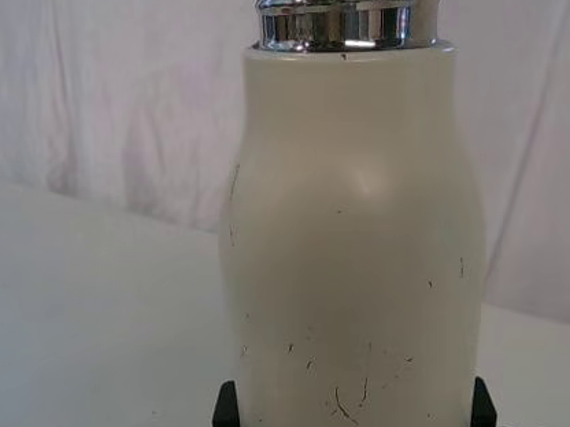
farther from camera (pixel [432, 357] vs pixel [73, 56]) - pixel [73, 56]
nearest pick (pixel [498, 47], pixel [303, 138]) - pixel [303, 138]
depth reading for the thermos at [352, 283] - 4 inches
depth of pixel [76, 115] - 27 inches
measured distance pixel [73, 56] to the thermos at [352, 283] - 25 inches
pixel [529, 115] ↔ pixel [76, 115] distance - 20 inches
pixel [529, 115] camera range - 16 inches
